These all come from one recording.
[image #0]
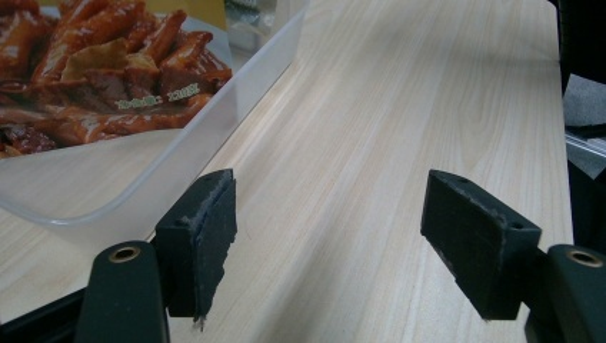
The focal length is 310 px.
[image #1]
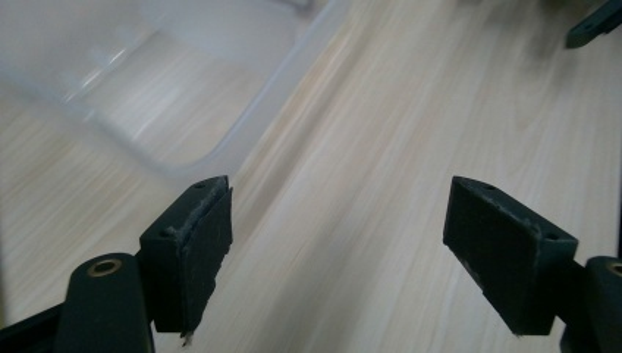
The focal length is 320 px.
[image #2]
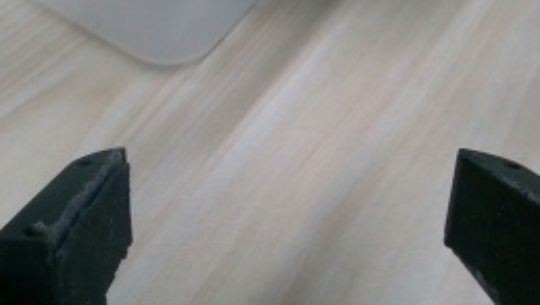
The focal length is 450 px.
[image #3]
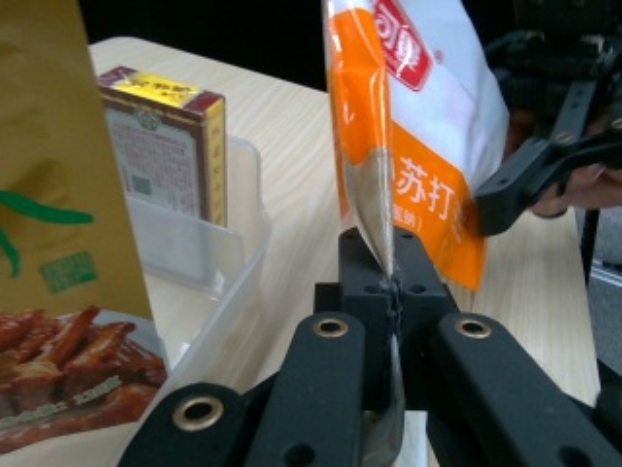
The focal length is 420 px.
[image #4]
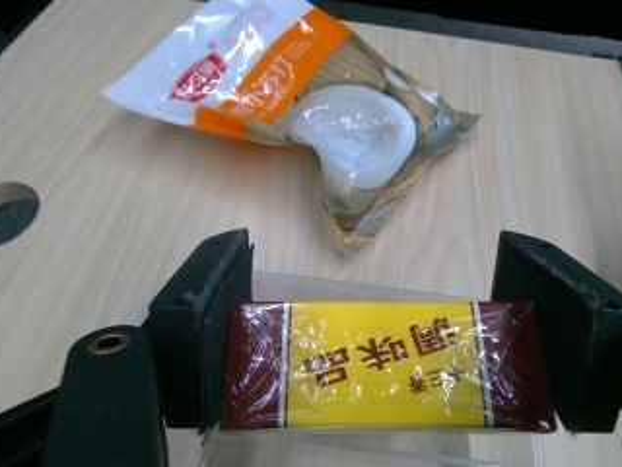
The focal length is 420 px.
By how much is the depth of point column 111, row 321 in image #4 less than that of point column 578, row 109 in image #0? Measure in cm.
87.2 cm.

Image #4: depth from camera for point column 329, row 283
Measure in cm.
24.3 cm.

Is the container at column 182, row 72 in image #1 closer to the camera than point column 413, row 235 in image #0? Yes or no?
No.

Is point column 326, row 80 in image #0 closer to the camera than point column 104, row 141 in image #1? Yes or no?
No.

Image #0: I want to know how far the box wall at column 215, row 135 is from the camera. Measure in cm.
18.5 cm.

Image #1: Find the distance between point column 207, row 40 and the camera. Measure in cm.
24.8 cm.

